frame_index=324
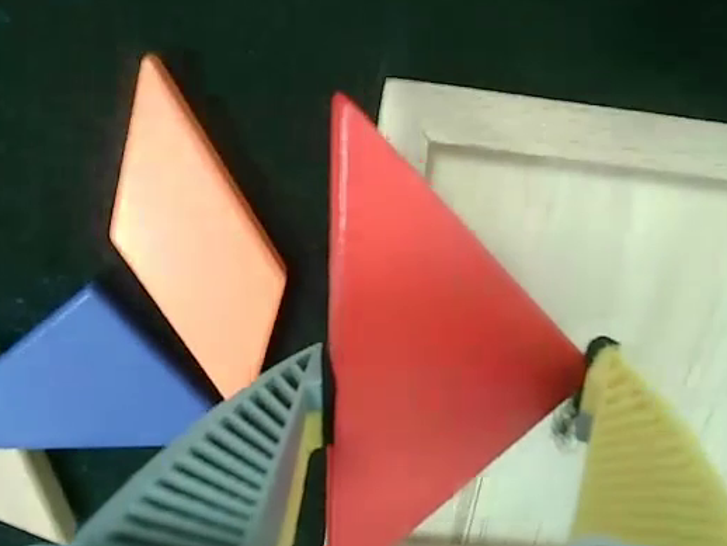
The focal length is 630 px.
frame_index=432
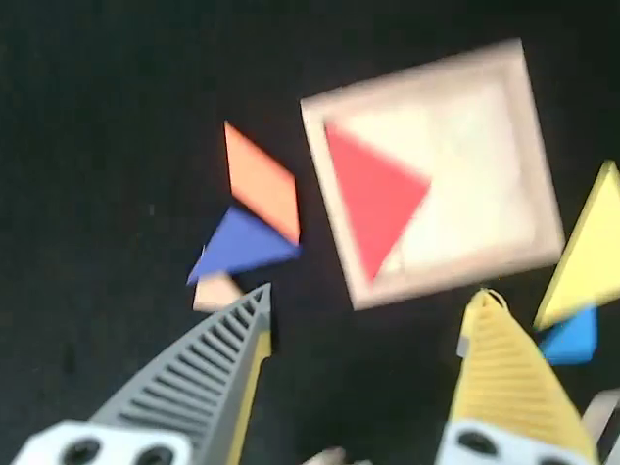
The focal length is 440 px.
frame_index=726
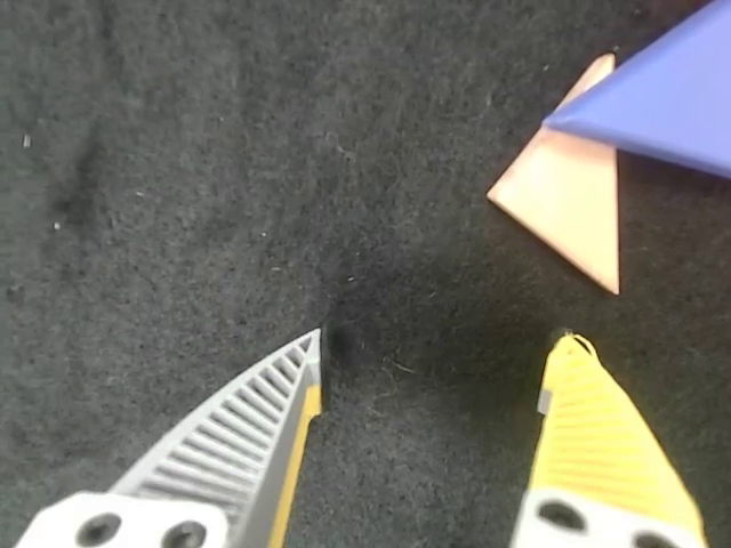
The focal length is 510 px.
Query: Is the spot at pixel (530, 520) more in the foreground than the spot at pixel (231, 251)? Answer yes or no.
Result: yes
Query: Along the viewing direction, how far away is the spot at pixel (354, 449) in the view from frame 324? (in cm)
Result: 13.0 centimetres
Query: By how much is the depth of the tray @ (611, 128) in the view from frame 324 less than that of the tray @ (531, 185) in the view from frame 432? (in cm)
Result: 12.5 centimetres
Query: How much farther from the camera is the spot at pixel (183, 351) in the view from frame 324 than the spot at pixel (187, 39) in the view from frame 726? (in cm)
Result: 3.2 centimetres
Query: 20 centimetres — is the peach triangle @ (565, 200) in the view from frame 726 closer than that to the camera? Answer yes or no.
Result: yes
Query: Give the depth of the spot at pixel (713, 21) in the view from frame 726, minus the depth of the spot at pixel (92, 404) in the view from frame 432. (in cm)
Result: -17.9 centimetres
